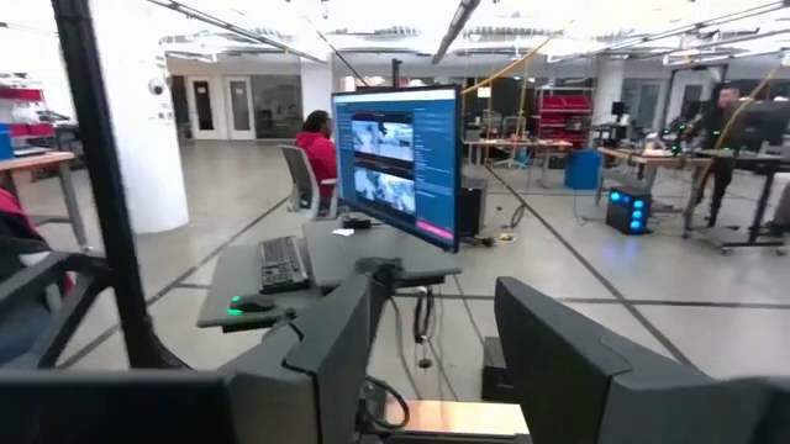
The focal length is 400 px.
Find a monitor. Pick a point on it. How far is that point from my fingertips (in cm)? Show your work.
Where the fingertips would meet: at (433, 290), depth ≈ 10.9 cm
Monitor: at (396, 123), depth ≈ 115.6 cm
Ahead = object depth − fingertip depth = 115.6 − 10.9 = 104.7 cm
Right of the fingertips ≈ -0.6 cm
Down from the fingertips ≈ -30.4 cm
Distance = √(ahead² + right² + down²) = √(104.7² + (-0.6)² + (-30.4)²) = 109.0 cm
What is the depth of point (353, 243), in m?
1.453
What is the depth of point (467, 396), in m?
2.127
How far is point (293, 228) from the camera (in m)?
4.394
